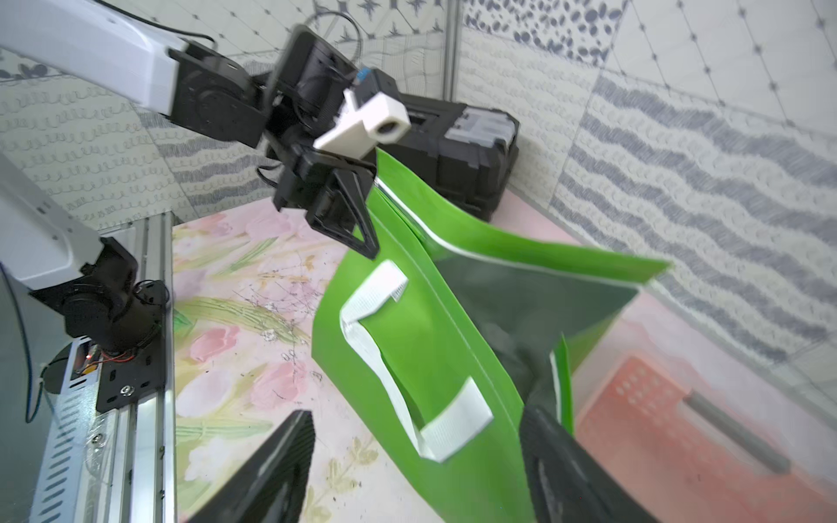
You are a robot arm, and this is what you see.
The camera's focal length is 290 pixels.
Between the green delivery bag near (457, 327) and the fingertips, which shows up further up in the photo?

The green delivery bag near (457, 327).

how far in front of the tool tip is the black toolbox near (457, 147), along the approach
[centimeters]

43.5 centimeters.

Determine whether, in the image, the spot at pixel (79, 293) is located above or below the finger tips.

Above.

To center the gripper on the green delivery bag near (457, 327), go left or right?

Right.

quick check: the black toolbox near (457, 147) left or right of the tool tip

Right.

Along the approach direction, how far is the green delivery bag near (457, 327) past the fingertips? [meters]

0.105 meters.

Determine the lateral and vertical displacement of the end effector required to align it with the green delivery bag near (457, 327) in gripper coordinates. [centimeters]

Right: 3.0 centimeters, down: 5.0 centimeters.

